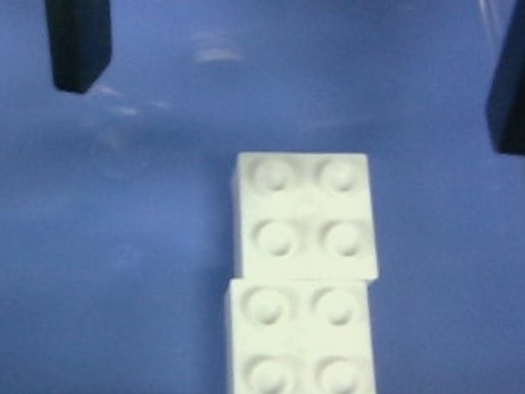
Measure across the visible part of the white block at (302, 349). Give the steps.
True size ≈ 3.2 cm
Edges: (229, 349), (371, 349)
Size in pixels = 371 − 229 = 142 px
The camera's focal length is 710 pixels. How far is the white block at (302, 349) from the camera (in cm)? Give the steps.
Depth = focal length × true size / size in pixels = 710 × 3.2 / 142 = 16.0 cm
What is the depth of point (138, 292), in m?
0.187
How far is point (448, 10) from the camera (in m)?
0.214
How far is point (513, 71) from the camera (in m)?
0.141
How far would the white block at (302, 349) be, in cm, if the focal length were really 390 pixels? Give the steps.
Depth = focal length × true size / size in pixels = 390 × 3.2 / 142 = 8.8 cm
